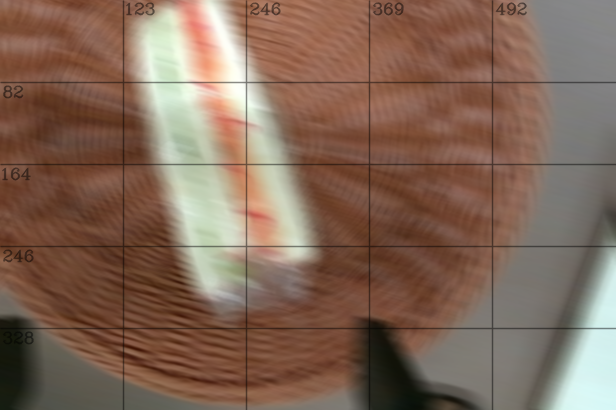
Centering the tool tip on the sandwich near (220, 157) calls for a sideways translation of 0.5 centimeters right.
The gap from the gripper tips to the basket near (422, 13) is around 20.6 centimeters.
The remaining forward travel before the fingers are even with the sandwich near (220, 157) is 7.0 centimeters.
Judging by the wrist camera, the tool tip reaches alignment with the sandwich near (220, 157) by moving up.
